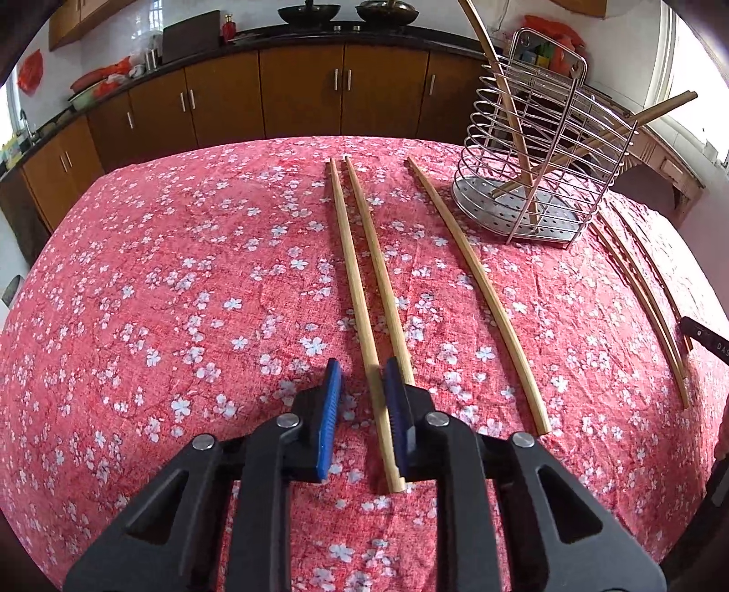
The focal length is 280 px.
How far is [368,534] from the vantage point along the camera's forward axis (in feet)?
0.27

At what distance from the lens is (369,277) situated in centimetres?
16.3

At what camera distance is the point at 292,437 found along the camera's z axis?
7.2cm

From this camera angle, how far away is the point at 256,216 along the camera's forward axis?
7.60 inches

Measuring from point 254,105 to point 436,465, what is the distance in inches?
55.50

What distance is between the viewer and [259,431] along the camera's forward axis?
0.230ft

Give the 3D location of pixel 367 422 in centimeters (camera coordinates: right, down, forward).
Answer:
(0.2, 5.5, 11.4)

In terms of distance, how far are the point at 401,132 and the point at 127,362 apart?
4.570 ft

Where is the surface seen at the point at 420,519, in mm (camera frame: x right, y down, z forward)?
(23, 92, 87)

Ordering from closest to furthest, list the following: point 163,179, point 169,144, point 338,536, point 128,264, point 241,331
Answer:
point 338,536 → point 241,331 → point 128,264 → point 163,179 → point 169,144

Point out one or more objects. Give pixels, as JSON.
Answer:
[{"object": "wire utensil holder", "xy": [538, 149]}]

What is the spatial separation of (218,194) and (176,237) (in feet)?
0.19

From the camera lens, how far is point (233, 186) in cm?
21.8

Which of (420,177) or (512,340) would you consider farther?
(420,177)

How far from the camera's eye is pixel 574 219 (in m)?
0.21

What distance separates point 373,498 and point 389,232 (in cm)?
15.8

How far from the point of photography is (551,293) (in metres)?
0.17

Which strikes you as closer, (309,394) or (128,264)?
(309,394)
